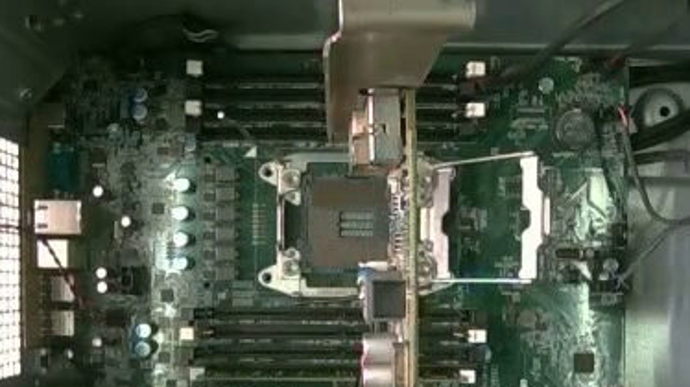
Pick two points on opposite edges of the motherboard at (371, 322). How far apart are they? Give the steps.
Real size ≈ 30.4 cm
Edges: (42, 321), (622, 323)
Apparent size = √((622 − 42)² + (323 − 321)²) = 580 px
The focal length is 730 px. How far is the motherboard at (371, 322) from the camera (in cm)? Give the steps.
Depth = focal length × real size / apparent size = 730 × 30.4 / 580 = 38.3 cm
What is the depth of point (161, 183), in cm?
38.8
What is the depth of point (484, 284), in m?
0.387
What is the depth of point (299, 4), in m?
0.325
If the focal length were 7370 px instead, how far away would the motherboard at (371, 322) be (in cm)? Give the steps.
Depth = focal length × real size / apparent size = 7370 × 30.4 / 580 = 386.3 cm
